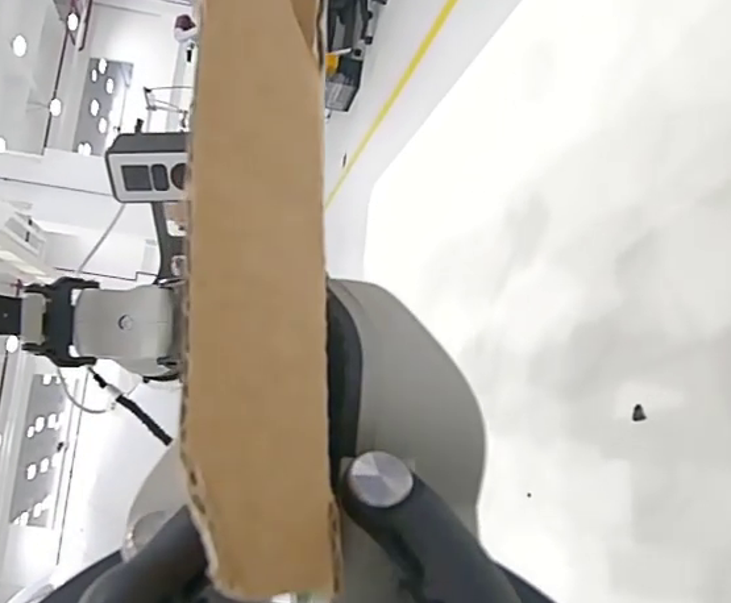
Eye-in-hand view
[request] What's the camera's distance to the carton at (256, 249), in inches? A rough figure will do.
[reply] It's roughly 3 inches from the lens.
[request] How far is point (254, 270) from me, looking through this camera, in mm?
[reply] 84 millimetres or so.
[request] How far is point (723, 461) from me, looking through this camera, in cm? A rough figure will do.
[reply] 23 centimetres from the camera.
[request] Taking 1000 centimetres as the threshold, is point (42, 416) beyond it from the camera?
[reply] nope
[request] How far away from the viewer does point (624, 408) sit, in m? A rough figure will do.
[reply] Close to 0.29 metres.
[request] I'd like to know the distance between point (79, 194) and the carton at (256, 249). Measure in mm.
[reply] Best guess: 6088 millimetres.
